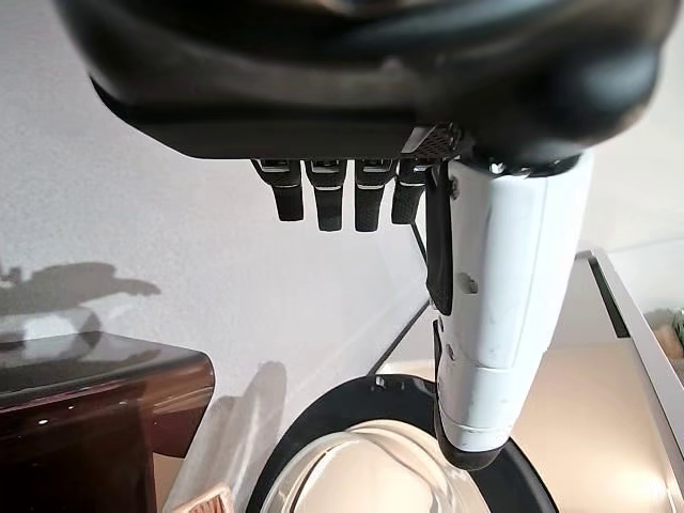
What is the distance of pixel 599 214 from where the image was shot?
4.166 feet

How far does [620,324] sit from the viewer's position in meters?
0.806

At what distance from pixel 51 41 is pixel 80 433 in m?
0.669

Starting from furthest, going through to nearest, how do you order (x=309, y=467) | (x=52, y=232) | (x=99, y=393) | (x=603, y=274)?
(x=603, y=274) → (x=52, y=232) → (x=309, y=467) → (x=99, y=393)

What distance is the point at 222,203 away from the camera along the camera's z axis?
0.812 m

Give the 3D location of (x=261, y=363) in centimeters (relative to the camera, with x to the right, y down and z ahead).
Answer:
(-20.6, 25.9, 79.6)

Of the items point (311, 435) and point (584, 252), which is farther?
point (584, 252)

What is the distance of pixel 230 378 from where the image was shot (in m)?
0.730

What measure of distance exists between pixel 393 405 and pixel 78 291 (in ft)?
1.723

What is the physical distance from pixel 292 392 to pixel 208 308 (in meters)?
0.296

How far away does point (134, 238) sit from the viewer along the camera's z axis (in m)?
0.641

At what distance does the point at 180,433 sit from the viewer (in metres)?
0.337

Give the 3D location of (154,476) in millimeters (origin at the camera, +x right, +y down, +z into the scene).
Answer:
(-190, 218, 335)

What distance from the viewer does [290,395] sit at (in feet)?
2.747

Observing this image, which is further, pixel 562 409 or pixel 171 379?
pixel 562 409

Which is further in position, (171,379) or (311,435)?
(311,435)

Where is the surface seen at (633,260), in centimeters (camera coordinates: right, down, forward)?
(102.1, 3.3, 125.3)

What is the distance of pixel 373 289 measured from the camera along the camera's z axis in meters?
1.224

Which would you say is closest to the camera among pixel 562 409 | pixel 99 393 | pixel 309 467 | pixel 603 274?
pixel 99 393

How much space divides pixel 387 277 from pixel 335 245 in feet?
0.988

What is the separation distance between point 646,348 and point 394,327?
2.397ft

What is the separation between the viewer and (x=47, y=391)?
248 mm

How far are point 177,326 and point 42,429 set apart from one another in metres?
0.451
